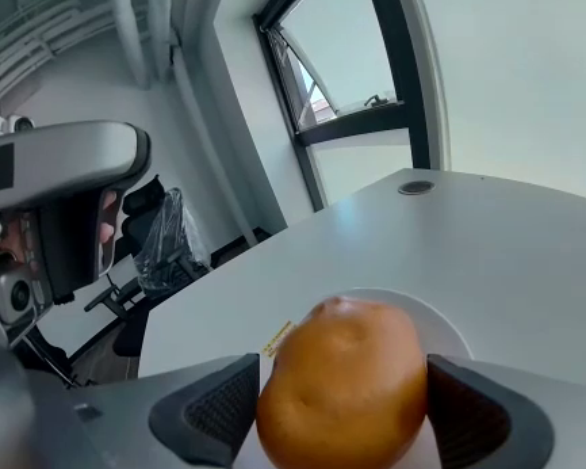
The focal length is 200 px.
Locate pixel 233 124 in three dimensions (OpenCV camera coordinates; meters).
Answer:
(-0.469, -0.830, 1.484)

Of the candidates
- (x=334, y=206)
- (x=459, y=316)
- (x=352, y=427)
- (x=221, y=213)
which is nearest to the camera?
(x=352, y=427)

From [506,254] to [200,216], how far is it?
239.4cm

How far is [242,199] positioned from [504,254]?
2150 millimetres

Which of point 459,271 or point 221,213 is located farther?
point 221,213

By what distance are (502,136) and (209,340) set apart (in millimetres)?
872

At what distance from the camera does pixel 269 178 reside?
4.509 ft

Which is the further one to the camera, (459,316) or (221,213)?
(221,213)

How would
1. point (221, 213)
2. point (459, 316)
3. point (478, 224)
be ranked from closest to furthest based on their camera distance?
1. point (459, 316)
2. point (478, 224)
3. point (221, 213)

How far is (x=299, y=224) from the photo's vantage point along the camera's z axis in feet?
1.21

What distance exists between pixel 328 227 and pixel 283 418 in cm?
28.2

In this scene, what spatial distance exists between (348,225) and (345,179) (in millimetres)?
1011

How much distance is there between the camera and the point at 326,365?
6.0 centimetres

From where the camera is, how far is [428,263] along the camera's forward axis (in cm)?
17.3

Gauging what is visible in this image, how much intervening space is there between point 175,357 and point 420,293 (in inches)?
10.37

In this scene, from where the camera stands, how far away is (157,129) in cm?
180.7

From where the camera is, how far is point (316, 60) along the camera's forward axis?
1.09 metres

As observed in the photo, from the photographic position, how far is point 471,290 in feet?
0.41

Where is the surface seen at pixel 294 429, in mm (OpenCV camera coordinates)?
(-3, 63, 52)

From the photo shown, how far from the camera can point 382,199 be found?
335 mm

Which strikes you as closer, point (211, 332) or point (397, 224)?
point (211, 332)

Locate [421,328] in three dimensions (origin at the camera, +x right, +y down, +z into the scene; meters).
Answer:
(0.087, 0.066, 0.115)

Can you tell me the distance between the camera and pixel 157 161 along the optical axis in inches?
74.28
